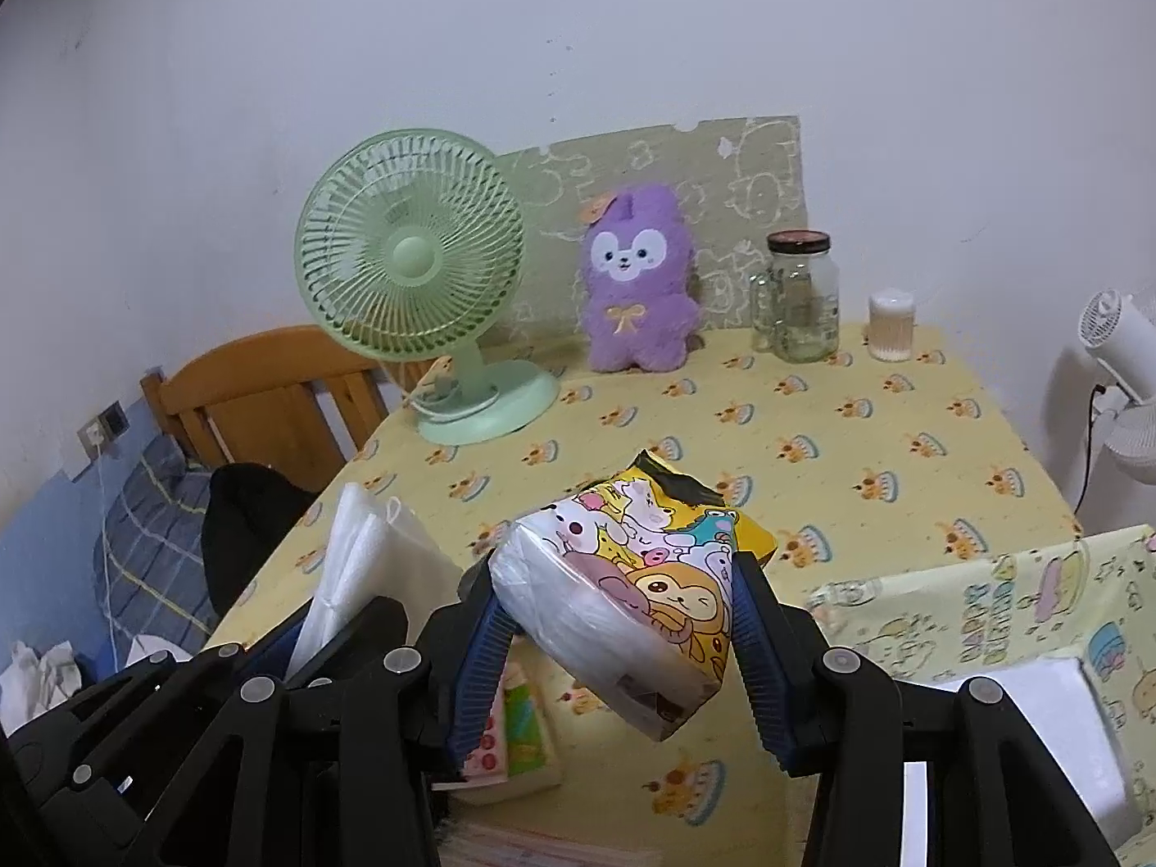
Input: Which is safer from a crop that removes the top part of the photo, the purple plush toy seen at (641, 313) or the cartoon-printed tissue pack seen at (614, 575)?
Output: the cartoon-printed tissue pack
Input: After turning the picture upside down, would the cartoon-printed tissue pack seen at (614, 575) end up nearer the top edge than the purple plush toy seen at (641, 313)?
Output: yes
